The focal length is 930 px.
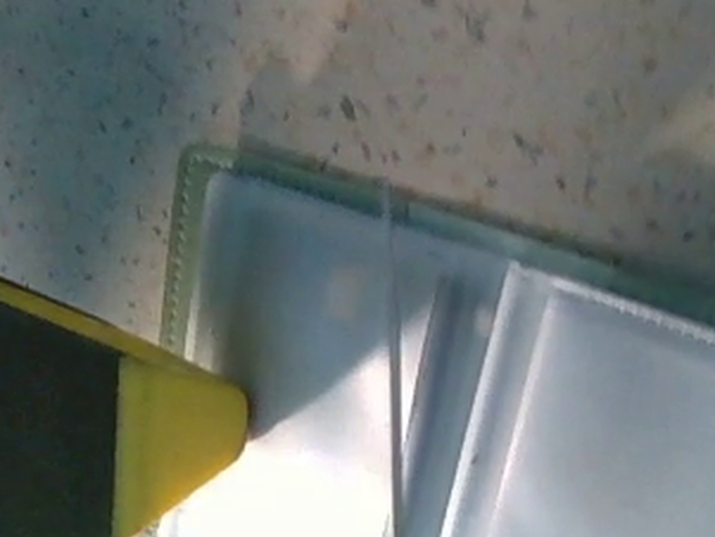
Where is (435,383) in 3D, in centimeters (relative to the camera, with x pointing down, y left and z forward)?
(2.1, -1.5, 17.0)

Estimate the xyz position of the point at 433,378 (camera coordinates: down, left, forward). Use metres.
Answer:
(0.021, -0.014, 0.171)

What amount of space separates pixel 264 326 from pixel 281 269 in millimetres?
13

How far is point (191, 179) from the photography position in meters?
0.208

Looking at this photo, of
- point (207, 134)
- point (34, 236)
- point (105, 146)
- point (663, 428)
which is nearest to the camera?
point (663, 428)

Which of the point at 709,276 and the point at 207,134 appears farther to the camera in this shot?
the point at 207,134

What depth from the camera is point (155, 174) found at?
225 millimetres

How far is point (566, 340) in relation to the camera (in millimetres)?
155

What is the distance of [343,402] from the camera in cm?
18.3

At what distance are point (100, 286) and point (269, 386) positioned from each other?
7.0 cm

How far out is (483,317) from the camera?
164mm

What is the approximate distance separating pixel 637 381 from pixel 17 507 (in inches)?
4.22

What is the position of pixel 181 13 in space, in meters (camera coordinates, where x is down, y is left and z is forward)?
(-0.056, 0.039, 0.214)

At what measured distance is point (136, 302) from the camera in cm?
23.3

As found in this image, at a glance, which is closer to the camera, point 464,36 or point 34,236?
point 464,36

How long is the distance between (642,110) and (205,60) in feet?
0.332

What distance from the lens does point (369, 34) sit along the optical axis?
0.602 ft

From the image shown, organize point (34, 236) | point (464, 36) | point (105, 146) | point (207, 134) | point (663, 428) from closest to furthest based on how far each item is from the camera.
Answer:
point (663, 428)
point (464, 36)
point (207, 134)
point (105, 146)
point (34, 236)

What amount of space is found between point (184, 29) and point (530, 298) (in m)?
0.106

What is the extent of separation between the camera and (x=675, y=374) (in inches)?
5.65

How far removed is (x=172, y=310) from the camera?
0.701 ft

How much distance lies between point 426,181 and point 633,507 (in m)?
0.071

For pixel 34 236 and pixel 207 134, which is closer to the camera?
pixel 207 134
